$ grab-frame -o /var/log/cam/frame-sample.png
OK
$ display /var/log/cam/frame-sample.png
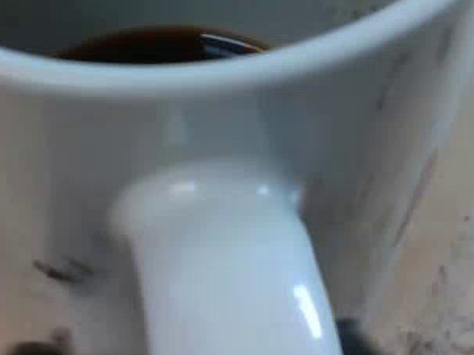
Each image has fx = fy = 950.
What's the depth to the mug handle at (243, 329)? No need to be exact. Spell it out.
nine centimetres
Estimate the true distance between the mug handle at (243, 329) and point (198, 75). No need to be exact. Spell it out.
two centimetres
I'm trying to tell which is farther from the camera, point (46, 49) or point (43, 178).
point (46, 49)
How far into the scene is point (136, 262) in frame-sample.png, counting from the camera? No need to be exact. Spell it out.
nine centimetres
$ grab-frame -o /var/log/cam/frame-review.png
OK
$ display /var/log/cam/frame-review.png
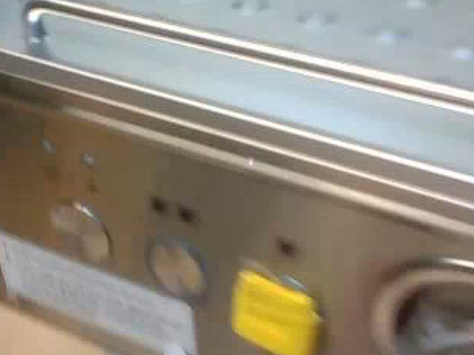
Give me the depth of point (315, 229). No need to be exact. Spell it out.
twenty-one centimetres
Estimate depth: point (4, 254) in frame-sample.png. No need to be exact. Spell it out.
eleven centimetres
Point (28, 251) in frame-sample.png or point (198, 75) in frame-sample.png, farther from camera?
point (28, 251) in frame-sample.png
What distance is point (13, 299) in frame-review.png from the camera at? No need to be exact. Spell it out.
twenty-nine centimetres
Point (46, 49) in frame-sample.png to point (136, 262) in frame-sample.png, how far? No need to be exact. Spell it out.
nine centimetres
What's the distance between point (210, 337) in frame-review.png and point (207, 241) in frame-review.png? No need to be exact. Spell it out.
three centimetres
